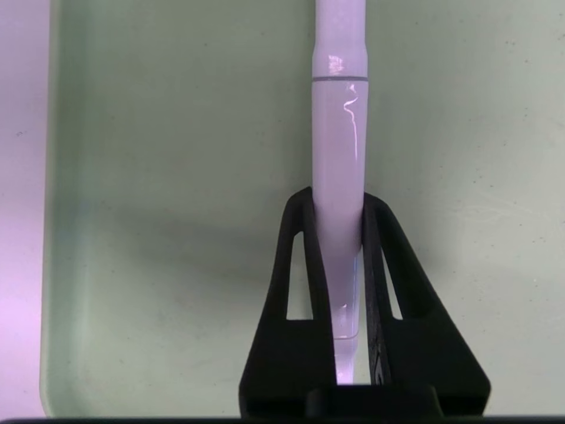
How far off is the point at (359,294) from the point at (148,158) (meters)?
~0.093 meters
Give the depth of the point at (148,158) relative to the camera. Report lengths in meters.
~0.121 meters
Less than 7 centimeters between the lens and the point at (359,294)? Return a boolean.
false
